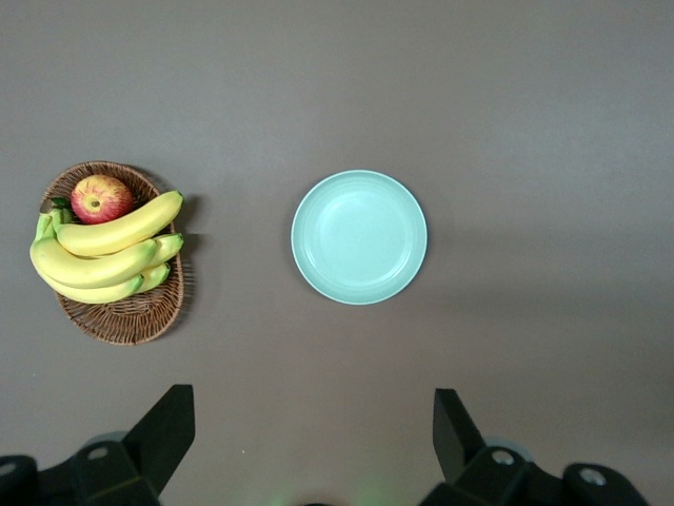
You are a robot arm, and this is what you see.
Could you estimate how far the basket at pixel (126, 322) is from the camera? [centimetres] Just the number. -> 64.4
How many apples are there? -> There is one apple.
farther from camera: the plate at pixel (359, 238) or the spot at pixel (169, 394)? -> plate at pixel (359, 238)
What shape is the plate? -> The plate is round.
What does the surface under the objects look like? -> It is a plain, smooth grey surface.
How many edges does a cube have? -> A cube has twelve edges.
Tell me how far it is between the plate at pixel (359, 238) and the spot at pixel (169, 394). [centimetres] Just the number. -> 49.2
